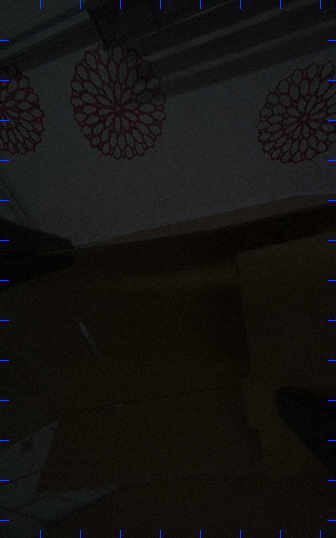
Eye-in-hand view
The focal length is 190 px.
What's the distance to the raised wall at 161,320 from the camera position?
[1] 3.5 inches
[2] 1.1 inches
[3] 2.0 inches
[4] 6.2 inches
4
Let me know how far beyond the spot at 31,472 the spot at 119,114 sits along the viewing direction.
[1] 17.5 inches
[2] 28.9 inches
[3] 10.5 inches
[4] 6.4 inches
3
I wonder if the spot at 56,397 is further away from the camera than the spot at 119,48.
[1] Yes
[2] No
2
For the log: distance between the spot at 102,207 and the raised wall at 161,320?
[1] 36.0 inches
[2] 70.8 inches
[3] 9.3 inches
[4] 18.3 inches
4
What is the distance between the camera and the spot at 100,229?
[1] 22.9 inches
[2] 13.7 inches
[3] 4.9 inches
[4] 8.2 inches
1
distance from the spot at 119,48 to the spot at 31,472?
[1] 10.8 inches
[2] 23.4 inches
2
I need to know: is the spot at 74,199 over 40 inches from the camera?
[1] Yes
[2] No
2
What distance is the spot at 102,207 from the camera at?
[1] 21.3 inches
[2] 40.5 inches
1
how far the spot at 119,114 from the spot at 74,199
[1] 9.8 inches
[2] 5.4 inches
1
